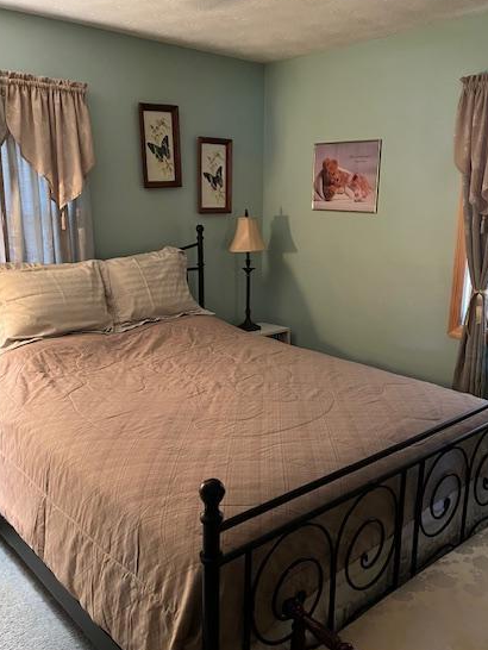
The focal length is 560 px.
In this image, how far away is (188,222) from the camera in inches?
148

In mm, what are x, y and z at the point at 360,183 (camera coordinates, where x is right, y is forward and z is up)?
(728, 3508, 884)

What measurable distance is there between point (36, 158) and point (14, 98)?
11.9 inches

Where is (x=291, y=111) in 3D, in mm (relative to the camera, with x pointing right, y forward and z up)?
(323, 3851, 1468)

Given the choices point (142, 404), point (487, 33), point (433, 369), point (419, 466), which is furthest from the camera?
point (433, 369)

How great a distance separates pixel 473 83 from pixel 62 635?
3.06m

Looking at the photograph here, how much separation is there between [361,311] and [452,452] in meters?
1.81

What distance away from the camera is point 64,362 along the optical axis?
2.50 metres

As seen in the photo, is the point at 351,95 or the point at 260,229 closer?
the point at 351,95

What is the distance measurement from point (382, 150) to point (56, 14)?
1927mm

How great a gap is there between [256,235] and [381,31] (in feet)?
4.60

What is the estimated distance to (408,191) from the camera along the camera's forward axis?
326 cm

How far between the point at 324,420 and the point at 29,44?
245cm

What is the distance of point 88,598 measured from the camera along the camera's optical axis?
1.59 m

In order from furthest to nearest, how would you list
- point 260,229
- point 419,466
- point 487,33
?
point 260,229 → point 487,33 → point 419,466

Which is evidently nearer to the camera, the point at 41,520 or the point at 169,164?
the point at 41,520

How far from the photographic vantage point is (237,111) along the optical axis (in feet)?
12.7

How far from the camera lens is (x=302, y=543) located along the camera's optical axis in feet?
4.67

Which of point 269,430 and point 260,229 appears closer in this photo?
point 269,430

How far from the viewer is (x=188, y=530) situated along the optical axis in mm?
1363

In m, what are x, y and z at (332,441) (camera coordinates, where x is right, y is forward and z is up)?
(0.29, 1.80, -0.37)

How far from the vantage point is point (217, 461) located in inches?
65.2

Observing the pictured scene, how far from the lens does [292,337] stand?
4.14 meters
